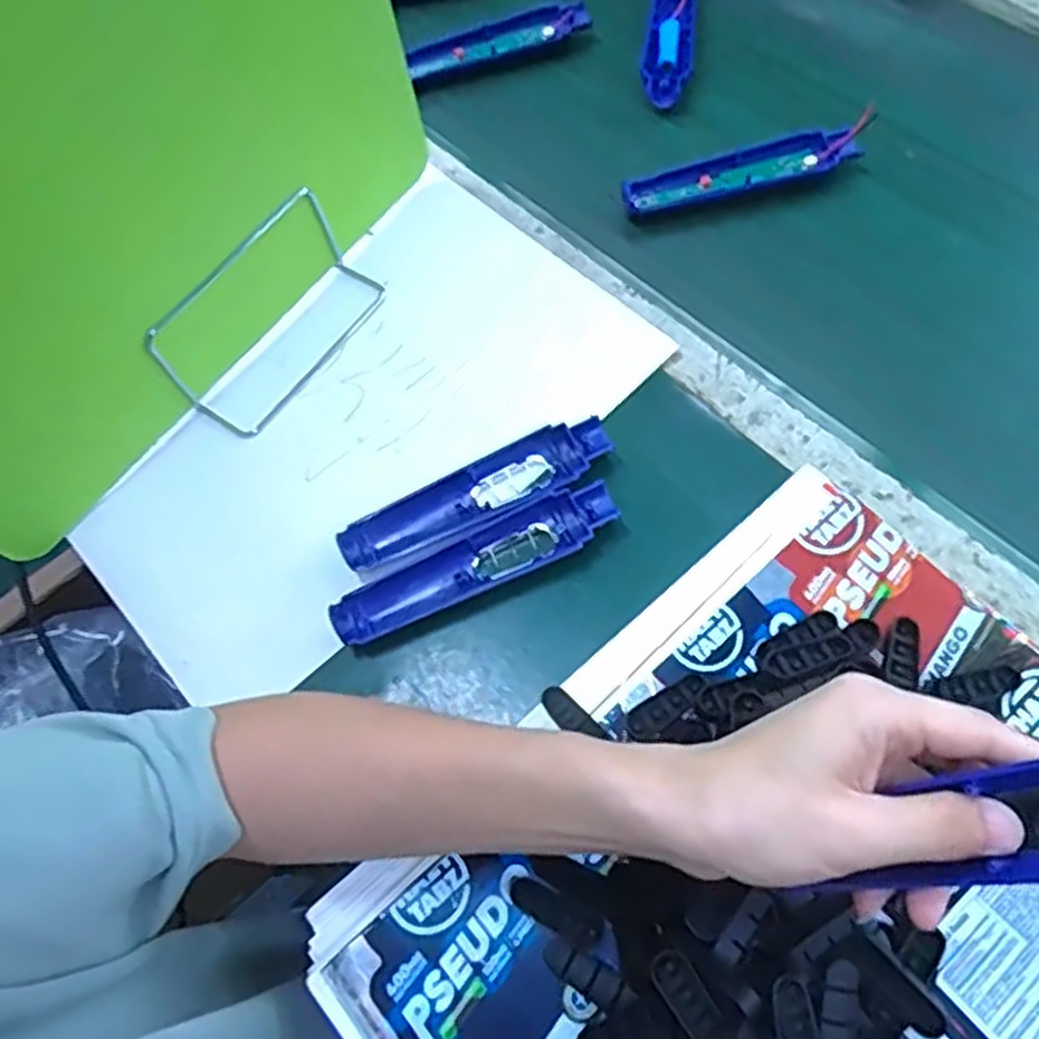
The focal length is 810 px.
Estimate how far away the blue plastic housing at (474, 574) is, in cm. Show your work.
Opposite edges: (335, 631), (613, 502)
Actual size ≈ 17.7 cm
Apparent size = √((613 − 335)² + (631 − 502)²) = 306 px
Depth = focal length × actual size / apparent size = 810 × 17.7 / 306 = 46.9 cm
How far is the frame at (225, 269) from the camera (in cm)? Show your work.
Opposite edges: (183, 397), (341, 247)
Actual size ≈ 14.2 cm
Apparent size = √((341 − 183)² + (397 − 247)²) = 218 px
Depth = focal length × actual size / apparent size = 810 × 14.2 / 218 = 52.8 cm
